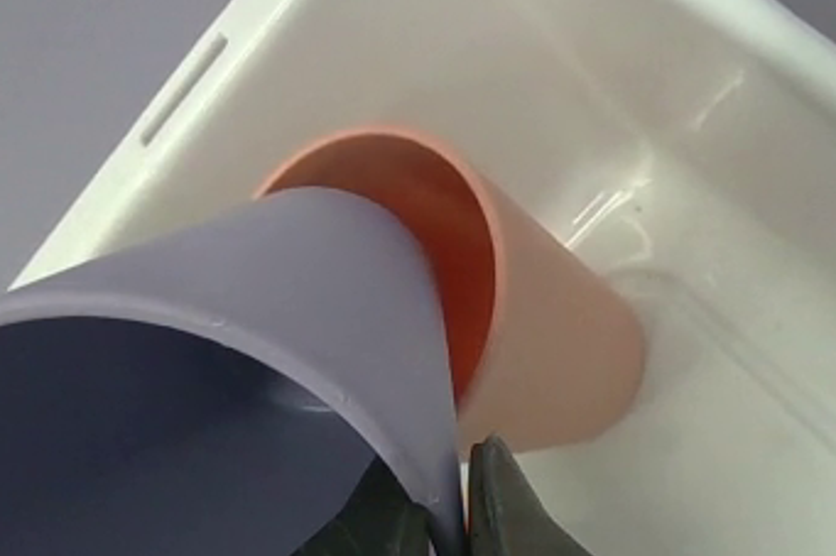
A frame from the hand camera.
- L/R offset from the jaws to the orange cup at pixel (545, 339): 2.3 centimeters right
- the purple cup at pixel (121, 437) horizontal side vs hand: left
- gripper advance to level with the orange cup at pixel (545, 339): 7.6 centimeters
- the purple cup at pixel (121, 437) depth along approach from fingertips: 1.2 centimeters
